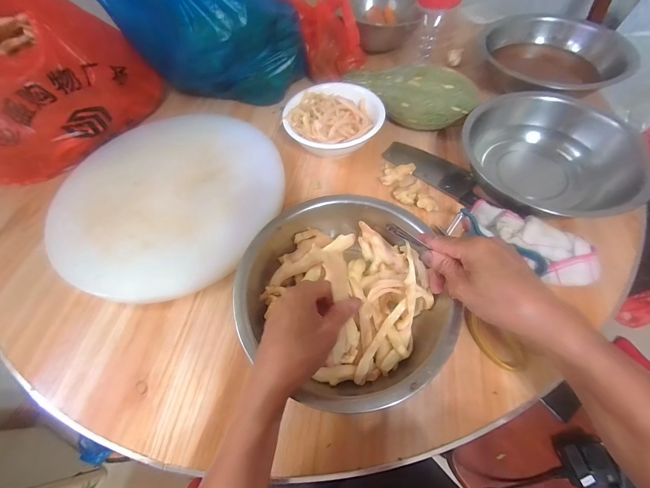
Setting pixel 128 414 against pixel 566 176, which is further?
pixel 566 176

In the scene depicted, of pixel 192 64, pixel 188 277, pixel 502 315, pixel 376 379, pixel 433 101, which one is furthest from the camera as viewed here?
pixel 192 64

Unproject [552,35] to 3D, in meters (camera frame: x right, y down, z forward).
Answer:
(0.521, -0.478, 0.647)

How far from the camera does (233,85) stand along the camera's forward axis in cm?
63.4

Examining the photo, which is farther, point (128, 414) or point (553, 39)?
point (553, 39)

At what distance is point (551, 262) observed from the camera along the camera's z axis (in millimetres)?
404

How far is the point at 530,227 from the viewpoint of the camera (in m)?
0.42

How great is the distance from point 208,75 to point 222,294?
486mm

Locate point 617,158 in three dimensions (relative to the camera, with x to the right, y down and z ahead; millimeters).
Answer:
(483, -142, 467)

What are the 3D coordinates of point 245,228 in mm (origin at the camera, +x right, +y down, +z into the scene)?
(-144, -27, 511)

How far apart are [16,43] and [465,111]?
0.73 meters

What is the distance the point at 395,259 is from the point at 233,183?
0.33 m

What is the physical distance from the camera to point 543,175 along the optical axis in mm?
521

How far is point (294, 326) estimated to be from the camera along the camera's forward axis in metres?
0.27

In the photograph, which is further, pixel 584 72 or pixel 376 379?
pixel 584 72

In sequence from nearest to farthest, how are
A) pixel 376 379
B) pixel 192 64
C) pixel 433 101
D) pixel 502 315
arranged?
pixel 502 315
pixel 376 379
pixel 433 101
pixel 192 64

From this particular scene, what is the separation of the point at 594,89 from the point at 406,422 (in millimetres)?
737

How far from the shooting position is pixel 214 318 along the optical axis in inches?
17.05

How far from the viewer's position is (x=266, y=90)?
63.1 cm

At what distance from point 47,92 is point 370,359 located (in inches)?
26.00

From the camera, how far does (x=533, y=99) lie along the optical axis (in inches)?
18.85

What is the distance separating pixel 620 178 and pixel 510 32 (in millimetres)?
425

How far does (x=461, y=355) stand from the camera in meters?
0.38
